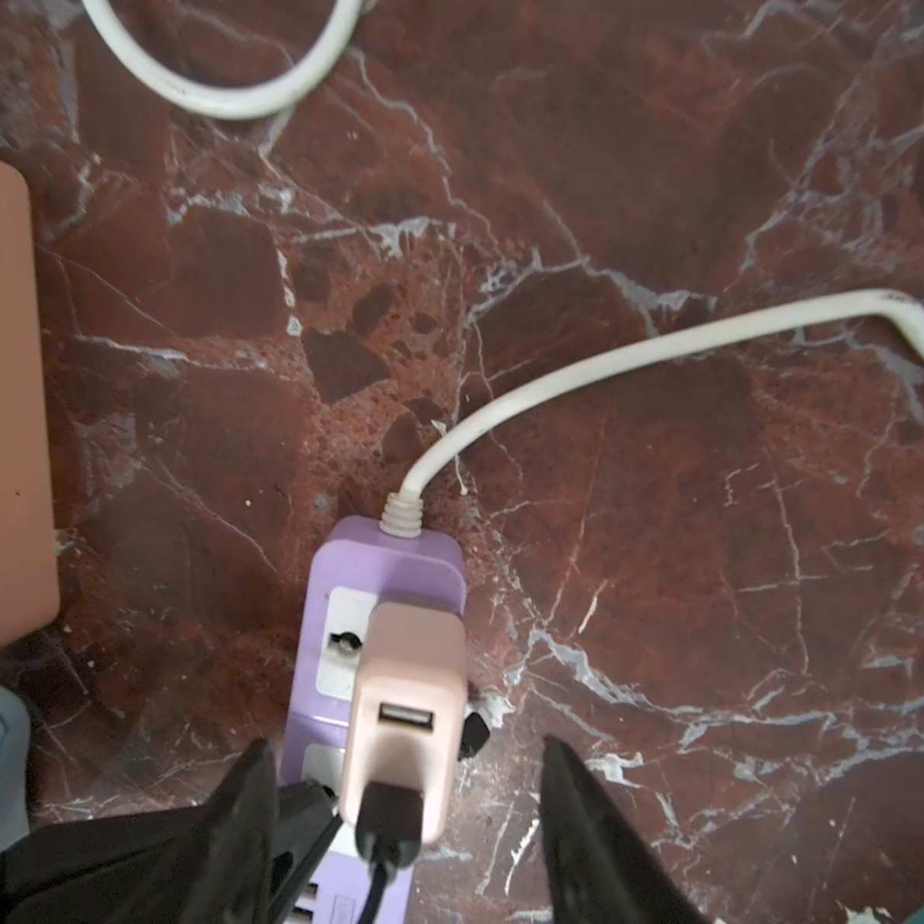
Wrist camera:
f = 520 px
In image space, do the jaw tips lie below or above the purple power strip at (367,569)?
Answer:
The jaw tips appear below the purple power strip at (367,569) in the 2D image.
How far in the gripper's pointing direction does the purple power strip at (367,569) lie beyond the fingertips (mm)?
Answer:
Counting only the direction the gripper points, the purple power strip at (367,569) is ahead of the jaw tips by 67 mm.
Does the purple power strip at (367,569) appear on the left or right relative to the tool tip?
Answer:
To center on the purple power strip at (367,569), the arm must translate left.
